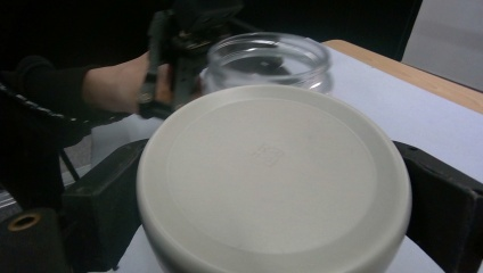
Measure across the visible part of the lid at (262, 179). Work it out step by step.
True span ≈ 7.5 cm
Edges: (137, 179), (408, 179)
Apparent span = 408 - 137 = 271 px
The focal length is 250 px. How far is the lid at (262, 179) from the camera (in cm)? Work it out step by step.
Distance = focal length × true span / apparent span = 250 × 7.5 / 271 = 6.9 cm
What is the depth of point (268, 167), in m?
0.07
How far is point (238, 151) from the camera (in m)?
0.08
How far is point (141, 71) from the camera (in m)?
0.22
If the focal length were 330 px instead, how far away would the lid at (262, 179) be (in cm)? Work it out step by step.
Distance = focal length × true span / apparent span = 330 × 7.5 / 271 = 9.1 cm
